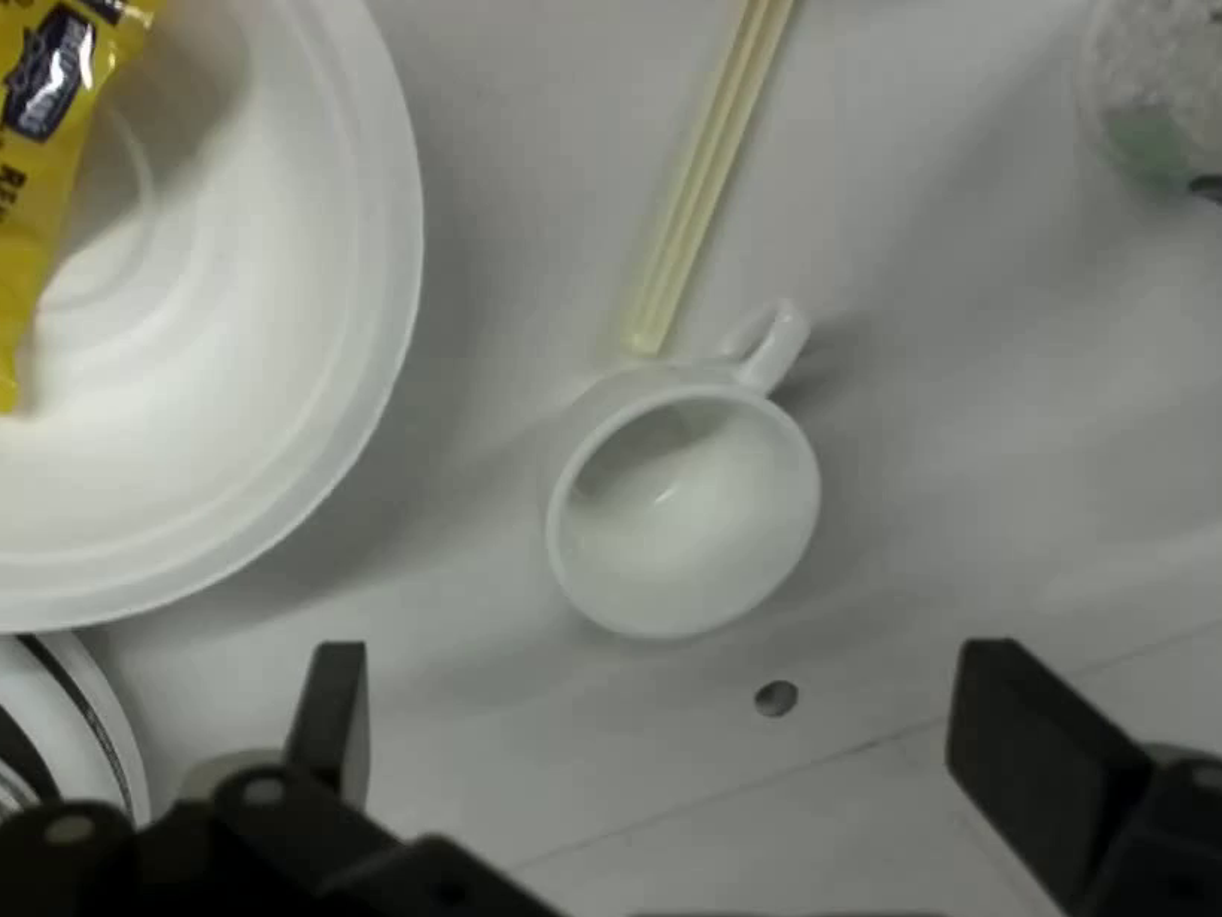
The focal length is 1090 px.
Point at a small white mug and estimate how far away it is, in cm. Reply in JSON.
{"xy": [681, 486], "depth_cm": 27.1}
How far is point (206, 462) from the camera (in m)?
0.23
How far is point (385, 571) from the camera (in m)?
0.29
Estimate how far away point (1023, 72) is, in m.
0.25
